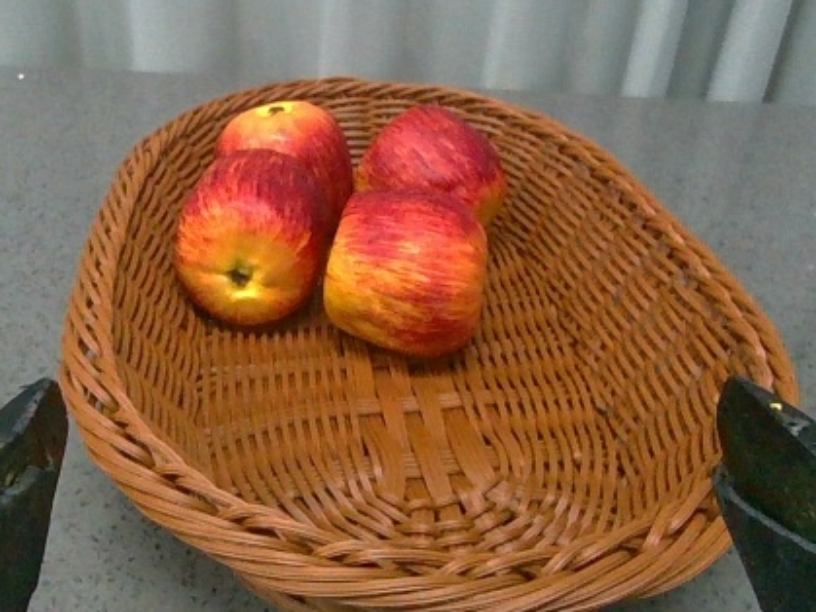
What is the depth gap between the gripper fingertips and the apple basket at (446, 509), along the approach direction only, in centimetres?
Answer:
9.9 cm
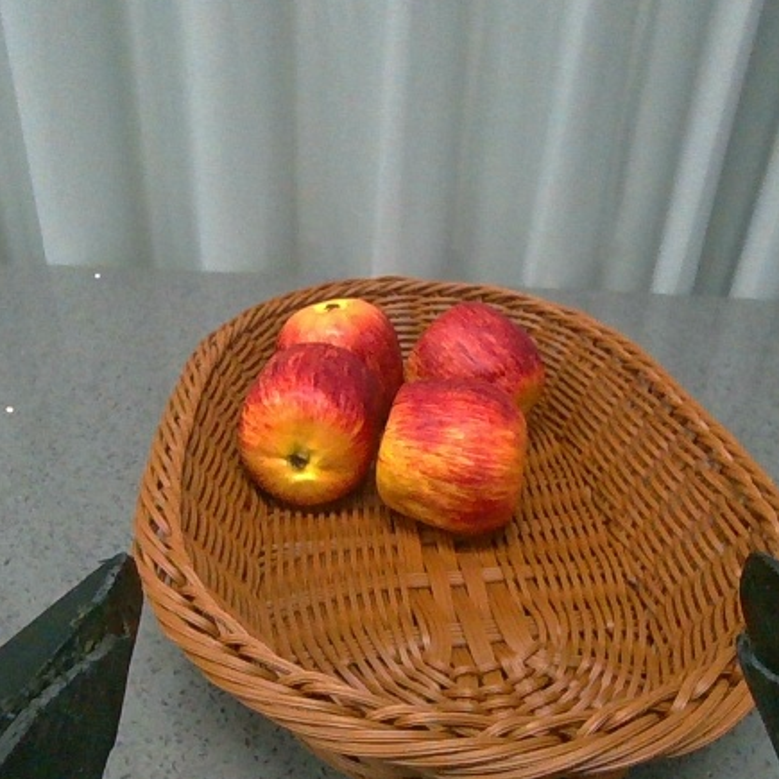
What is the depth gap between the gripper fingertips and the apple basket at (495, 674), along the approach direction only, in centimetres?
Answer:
9.8 cm
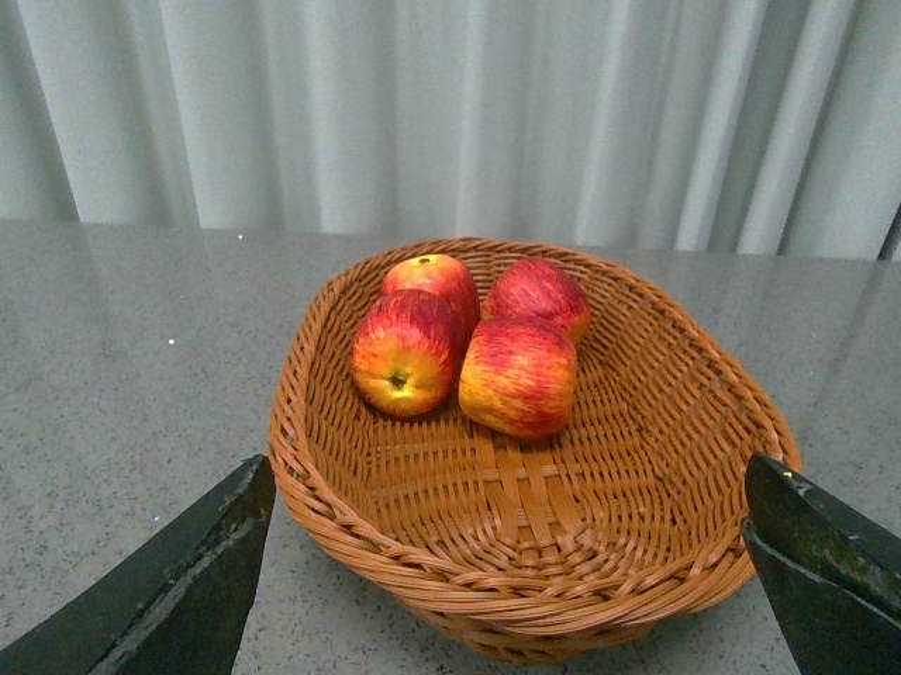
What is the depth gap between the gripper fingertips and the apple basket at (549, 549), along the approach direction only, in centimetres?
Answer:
9.8 cm
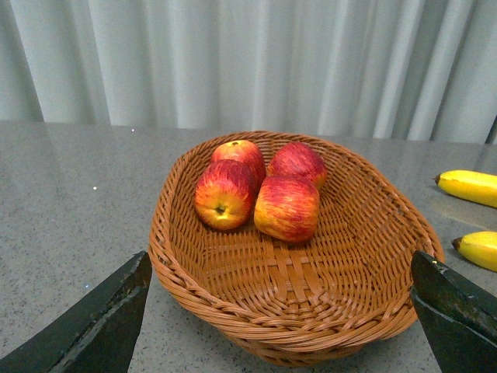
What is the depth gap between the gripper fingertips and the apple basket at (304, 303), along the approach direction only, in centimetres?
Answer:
9.8 cm
